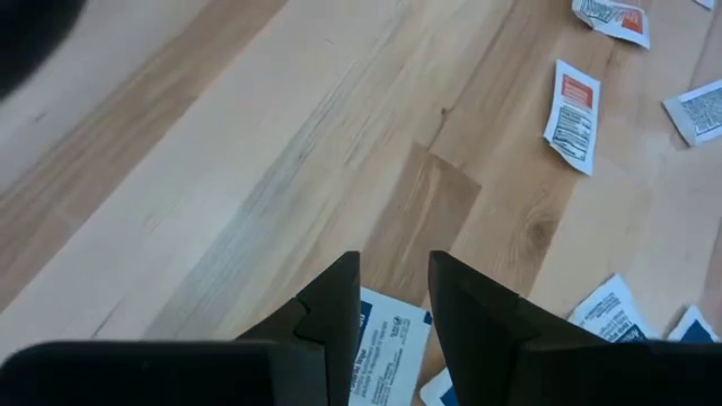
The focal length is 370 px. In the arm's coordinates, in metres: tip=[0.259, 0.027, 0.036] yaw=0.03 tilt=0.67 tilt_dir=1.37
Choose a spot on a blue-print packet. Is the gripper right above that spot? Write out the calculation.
Blue-print packet: pixel (378, 355)
Spot straight below the gripper: (366, 285)
Gap right in the image ≈ 0.005 m
Gap up in the image ≈ -0.028 m
Image right, in the arm's axes = (cos(yaw), sin(yaw)) = (cos(0.03), sin(0.03)) = (1.000, 0.030)
Image up, in the arm's axes = (-sin(yaw), cos(yaw)) = (-0.030, 1.000)
Move = gap right × image right + gap up × image up = 0.005 × (1.000, 0.030) + (-0.028) × (-0.030, 1.000) = (0.006, -0.028) m
New position = tip + move = (0.259, 0.027) + (0.006, -0.028) = (0.265, -0.001) m
Distance to move = √(0.006² + (-0.028)²) = 0.029 m
Lined up (within 0.02 m)? 0.029 ≥ 0.02, so no
